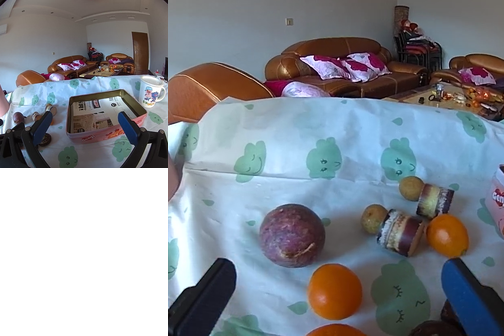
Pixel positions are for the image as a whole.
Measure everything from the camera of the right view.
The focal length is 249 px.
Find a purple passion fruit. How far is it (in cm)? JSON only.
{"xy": [292, 236], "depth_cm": 16.7}
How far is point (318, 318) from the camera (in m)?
0.154
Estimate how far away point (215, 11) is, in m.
1.641
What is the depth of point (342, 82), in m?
2.099
